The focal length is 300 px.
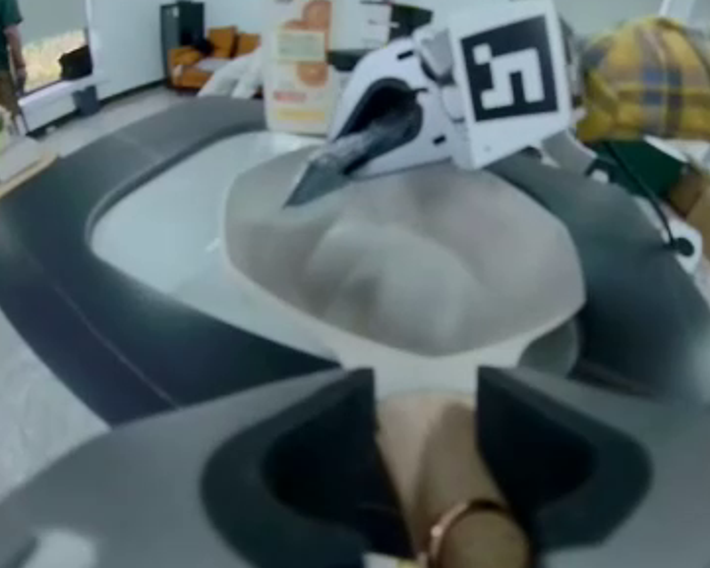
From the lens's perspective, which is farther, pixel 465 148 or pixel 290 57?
pixel 290 57

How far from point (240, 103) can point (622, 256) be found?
643mm

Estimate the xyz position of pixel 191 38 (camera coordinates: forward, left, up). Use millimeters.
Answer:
(2483, 1980, 2561)

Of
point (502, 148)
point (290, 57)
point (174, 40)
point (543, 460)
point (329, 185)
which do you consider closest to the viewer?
point (543, 460)

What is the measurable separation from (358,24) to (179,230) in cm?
285.3

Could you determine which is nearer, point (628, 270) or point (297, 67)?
point (628, 270)

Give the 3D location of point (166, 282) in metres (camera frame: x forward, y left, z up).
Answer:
(0.218, 0.144, -0.003)

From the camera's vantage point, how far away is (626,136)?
15.5 cm

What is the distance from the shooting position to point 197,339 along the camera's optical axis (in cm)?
17.2

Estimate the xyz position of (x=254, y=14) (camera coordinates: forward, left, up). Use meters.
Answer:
(2.326, 1.223, 2.718)

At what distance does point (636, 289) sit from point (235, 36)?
381.5 cm

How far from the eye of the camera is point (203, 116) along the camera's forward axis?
0.418 meters

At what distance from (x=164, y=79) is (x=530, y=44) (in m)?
4.272

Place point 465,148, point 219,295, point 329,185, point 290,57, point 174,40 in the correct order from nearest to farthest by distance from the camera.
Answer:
point 465,148
point 219,295
point 329,185
point 290,57
point 174,40

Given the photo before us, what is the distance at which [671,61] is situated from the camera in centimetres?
9.1

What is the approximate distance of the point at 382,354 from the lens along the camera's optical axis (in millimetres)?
134

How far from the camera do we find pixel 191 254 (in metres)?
0.241

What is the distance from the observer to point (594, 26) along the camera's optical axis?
1.409 metres

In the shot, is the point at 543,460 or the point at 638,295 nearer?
the point at 543,460

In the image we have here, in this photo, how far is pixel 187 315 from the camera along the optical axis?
18.2cm

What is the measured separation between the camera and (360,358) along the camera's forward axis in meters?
0.135

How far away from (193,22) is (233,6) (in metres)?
0.506

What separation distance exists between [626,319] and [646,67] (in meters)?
0.207
